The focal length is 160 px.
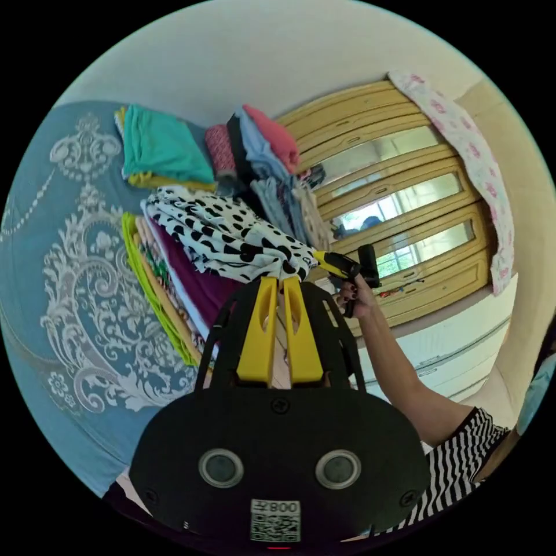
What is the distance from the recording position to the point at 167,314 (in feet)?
0.507
